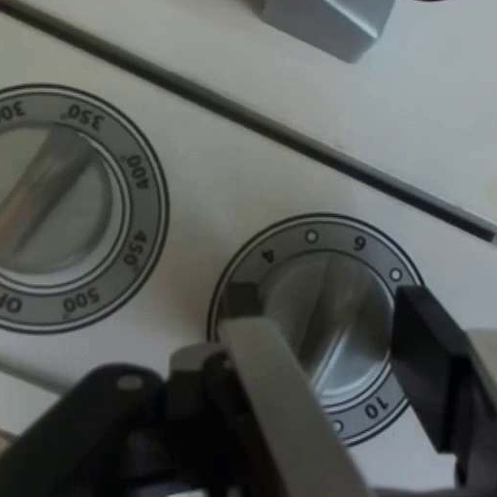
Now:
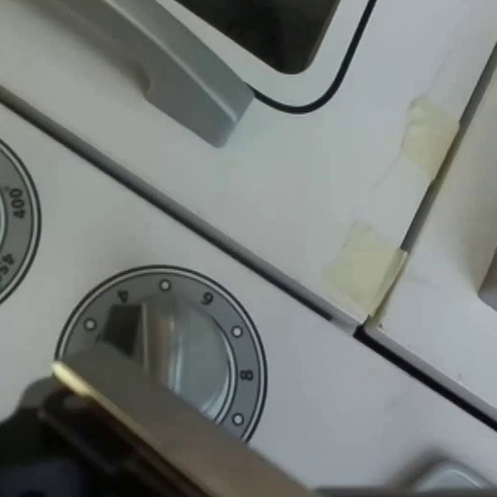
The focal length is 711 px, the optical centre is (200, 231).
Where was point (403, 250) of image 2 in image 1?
out of view
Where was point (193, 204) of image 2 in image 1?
[331, 138]
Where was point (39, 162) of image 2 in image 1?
[152, 119]
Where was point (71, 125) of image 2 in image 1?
[180, 69]
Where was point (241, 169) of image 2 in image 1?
[381, 84]
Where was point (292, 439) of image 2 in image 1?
hidden
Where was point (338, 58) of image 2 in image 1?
out of view
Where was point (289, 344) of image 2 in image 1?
[454, 278]
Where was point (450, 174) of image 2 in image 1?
out of view
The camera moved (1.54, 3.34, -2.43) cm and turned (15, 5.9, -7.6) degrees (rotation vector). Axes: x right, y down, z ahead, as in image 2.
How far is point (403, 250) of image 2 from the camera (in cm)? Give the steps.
Match in image 1: out of view, so can't triangulate
Depth by eye: about 21.3 cm
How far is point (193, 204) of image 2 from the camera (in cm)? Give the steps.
Match in image 1: (331, 138)
Lens distortion: small
With the camera's turn undone = (331, 138) rotated by (-15, -5.9, 7.6) degrees = (255, 338)
Disparity in y = 338 - 204 = 134 px
Pixels from centre = 338 - 231 = 107 px
Depth = (focal length * move down - pixels from centre * move ahead) / disparity = (711 * 3.34 - 107 * (-2.43)) / 134 = (2374.74 - (-260.01)) / 134 = 2634.75 / 134 = 19.7 cm
